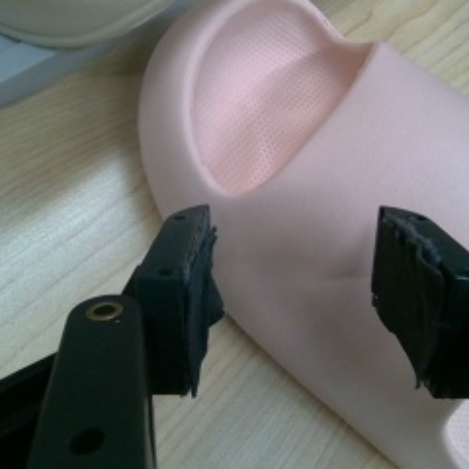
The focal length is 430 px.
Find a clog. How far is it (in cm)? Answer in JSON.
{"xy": [323, 127], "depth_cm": 12.6}
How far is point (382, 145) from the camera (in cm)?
12.3
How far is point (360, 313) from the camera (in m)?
0.119
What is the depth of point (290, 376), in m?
0.158
